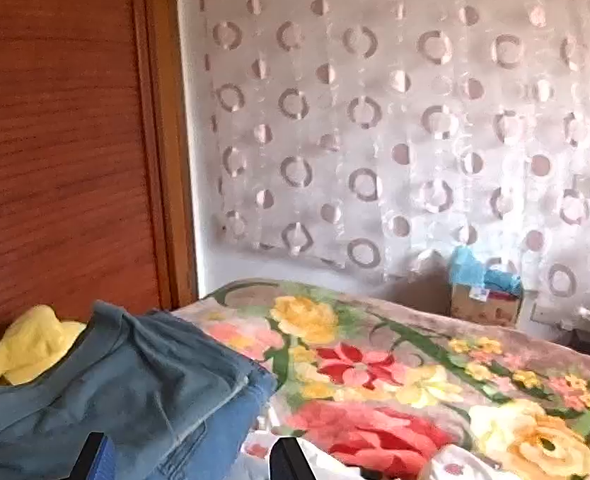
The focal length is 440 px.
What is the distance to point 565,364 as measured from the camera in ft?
3.492

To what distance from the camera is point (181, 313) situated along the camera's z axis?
120.1 cm

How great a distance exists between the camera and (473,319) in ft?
5.406

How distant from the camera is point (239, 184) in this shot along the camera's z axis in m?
2.180

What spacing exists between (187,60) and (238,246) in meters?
1.019

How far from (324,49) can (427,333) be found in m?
1.300

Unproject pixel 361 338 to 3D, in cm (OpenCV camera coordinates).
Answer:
(18.8, 26.2, 118.0)

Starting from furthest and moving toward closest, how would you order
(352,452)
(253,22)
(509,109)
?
(253,22), (509,109), (352,452)

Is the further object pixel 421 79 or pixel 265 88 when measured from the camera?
pixel 265 88

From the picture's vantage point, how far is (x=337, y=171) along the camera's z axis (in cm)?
198.2

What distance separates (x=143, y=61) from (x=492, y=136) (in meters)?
1.374

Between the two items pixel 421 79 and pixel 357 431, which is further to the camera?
pixel 421 79

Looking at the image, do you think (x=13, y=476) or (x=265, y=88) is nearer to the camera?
(x=13, y=476)

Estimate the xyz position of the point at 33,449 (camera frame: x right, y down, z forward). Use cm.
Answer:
(-17.6, 14.0, 23.3)

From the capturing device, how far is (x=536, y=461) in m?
0.725

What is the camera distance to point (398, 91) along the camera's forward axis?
178.8cm

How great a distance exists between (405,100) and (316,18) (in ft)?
1.733

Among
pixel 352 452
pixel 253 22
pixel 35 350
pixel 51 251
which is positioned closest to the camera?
pixel 35 350

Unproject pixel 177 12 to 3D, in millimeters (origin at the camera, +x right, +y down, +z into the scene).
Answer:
(-514, -1200, 1980)

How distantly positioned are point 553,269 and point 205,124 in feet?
5.822

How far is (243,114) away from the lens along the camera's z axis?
206.4cm

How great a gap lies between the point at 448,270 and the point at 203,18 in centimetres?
166.1

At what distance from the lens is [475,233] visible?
5.997 feet
